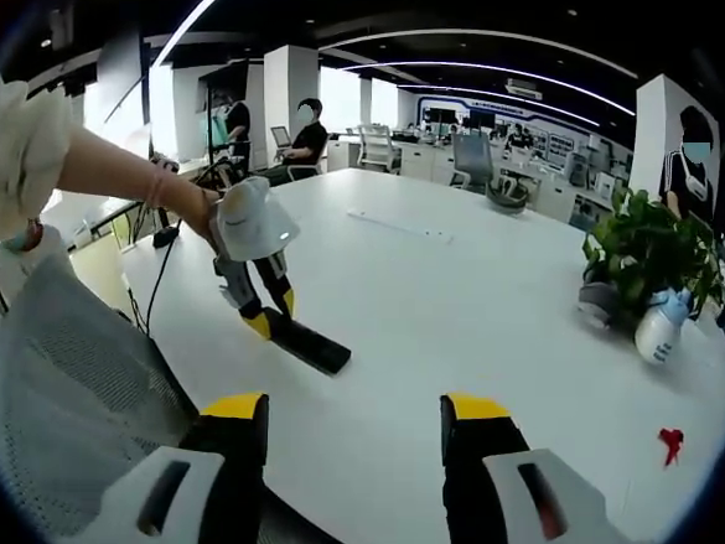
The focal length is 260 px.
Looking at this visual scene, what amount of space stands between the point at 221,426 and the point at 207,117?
224.3 centimetres

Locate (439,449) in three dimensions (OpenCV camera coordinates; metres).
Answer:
(0.078, 0.176, 0.209)

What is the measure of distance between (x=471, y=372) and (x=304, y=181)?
1.039m

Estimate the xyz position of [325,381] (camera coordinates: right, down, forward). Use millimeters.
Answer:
(-43, 127, 283)

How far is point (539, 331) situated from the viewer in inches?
13.61

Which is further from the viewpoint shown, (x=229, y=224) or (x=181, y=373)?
(x=181, y=373)

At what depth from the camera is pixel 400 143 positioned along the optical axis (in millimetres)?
2772

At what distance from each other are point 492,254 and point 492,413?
543 millimetres

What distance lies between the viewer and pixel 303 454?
0.666 ft

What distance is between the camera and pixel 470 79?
4.325 m

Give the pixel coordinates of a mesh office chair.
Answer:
(60, 378)

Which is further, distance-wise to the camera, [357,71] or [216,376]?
[357,71]

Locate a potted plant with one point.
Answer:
(645, 248)

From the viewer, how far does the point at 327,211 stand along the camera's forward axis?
750 mm

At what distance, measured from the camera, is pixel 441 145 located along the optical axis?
9.503ft

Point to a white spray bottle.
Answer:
(659,322)

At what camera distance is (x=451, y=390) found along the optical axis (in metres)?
0.270

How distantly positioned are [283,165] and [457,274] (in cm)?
215.1

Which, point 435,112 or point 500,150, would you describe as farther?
point 435,112

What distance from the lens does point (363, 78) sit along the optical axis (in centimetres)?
484.0
